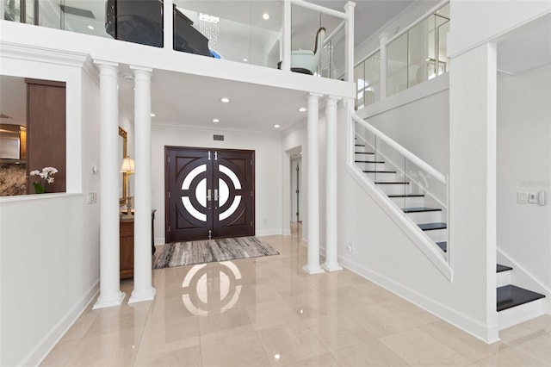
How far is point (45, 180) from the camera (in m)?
2.393
